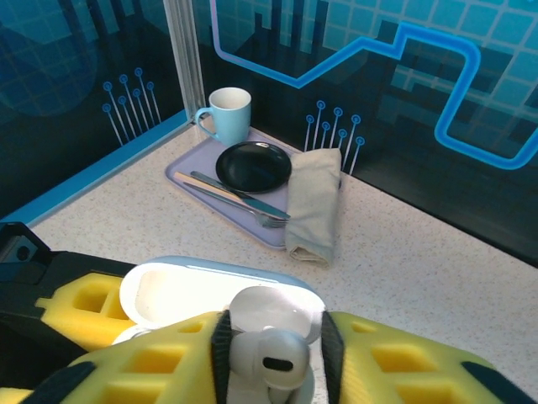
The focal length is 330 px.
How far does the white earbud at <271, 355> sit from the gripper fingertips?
Close to 0.8 centimetres.
